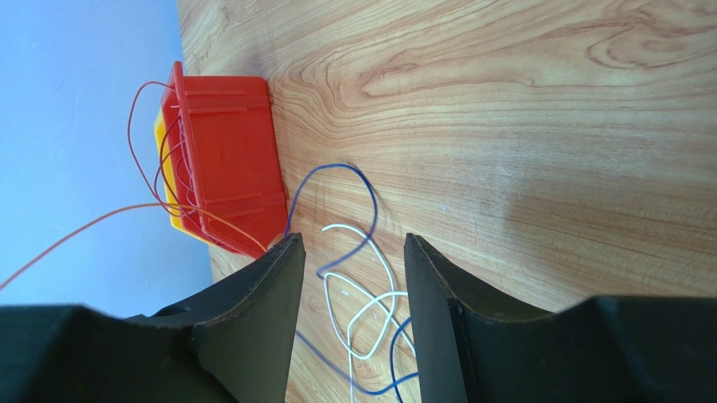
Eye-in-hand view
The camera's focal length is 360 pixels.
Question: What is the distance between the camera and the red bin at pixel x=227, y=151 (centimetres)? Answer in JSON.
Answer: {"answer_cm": 31.4}

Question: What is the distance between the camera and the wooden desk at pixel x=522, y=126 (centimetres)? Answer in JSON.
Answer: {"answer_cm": 13.6}

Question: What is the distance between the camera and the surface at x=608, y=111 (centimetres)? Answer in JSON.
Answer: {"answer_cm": 11.2}

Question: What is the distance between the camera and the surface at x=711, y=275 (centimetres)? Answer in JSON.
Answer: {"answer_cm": 9.8}

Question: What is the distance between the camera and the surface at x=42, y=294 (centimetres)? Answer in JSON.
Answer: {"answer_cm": 64.1}

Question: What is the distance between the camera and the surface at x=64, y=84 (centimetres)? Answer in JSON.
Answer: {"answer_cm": 60.7}

